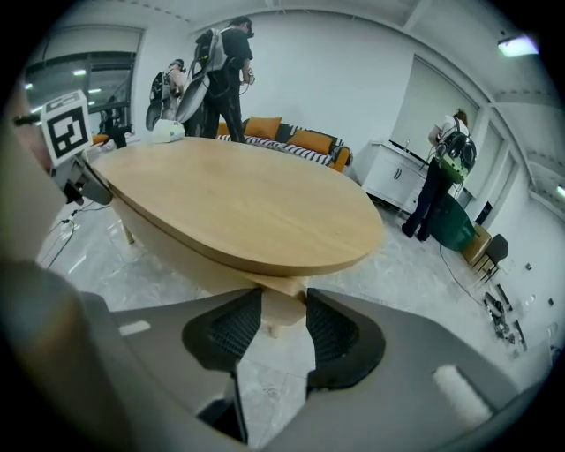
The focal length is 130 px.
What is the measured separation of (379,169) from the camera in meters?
1.279

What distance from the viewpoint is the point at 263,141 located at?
1.410 meters

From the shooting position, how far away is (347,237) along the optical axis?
0.454 feet

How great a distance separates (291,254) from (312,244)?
24 millimetres

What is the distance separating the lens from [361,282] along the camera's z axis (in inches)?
24.74

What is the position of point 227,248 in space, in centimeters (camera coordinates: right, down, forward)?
(-4.4, 1.8, 9.5)

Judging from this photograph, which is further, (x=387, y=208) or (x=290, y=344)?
(x=387, y=208)

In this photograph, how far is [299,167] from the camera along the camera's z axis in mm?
341

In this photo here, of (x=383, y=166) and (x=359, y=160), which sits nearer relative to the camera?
(x=383, y=166)

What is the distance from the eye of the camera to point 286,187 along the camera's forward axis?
0.680ft

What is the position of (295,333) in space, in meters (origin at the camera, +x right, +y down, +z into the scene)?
(0.035, 0.388, 0.398)

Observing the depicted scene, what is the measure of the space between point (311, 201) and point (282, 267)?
0.117 m

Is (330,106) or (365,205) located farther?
(330,106)

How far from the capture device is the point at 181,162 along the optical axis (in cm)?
21.8

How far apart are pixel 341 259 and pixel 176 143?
25.26 inches

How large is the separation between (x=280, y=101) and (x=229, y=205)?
2215mm

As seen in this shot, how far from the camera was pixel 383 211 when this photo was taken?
1.538 m

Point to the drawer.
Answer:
(285, 302)
